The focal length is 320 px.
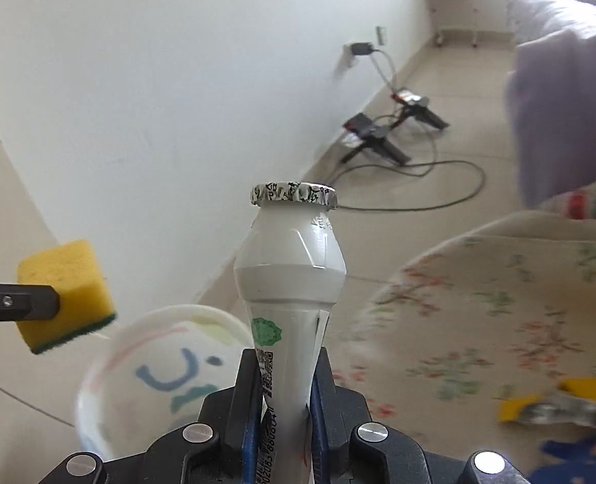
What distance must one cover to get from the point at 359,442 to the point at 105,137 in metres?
0.55

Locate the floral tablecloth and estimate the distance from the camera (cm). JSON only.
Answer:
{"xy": [511, 301], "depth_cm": 23.6}

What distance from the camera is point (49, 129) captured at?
37.7 centimetres

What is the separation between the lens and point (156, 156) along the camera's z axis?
1.835 feet

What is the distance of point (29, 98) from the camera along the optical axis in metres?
0.34

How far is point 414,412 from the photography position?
20.1 centimetres

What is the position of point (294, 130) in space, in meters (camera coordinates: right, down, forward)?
(-0.007, -0.314, 0.926)

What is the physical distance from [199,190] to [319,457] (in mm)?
649

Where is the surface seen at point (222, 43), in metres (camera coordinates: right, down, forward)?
(-0.160, -0.437, 0.642)

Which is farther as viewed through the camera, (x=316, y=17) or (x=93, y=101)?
(x=316, y=17)

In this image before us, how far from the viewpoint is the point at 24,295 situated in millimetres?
129

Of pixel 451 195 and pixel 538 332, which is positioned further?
pixel 451 195

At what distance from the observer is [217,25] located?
618 mm

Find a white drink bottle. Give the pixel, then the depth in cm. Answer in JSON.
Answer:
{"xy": [291, 281], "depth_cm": 8.3}

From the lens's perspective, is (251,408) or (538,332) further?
(538,332)

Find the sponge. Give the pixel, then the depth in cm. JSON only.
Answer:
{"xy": [67, 294], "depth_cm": 16.7}

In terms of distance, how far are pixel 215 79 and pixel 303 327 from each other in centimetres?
69.4

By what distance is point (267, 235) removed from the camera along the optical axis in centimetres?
8.6

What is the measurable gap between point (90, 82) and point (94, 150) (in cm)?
11.3

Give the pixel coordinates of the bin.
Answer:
[160, 374]

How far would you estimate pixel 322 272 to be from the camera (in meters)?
0.08
